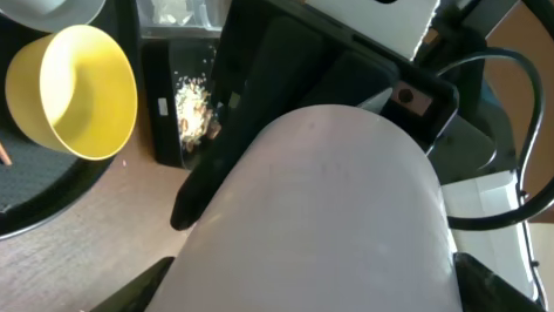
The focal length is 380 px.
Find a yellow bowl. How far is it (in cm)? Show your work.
Pixel: (70, 75)
Endpoints: (6, 92), (136, 92)
Size in pixels = 136 - 6 = 130 px
True size ≈ 11.5 cm
Distance = focal length * true size / size in pixels = 380 * 11.5 / 130 = 33.6 cm
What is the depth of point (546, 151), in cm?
95.1
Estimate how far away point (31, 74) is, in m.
0.290
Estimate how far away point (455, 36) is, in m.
0.218
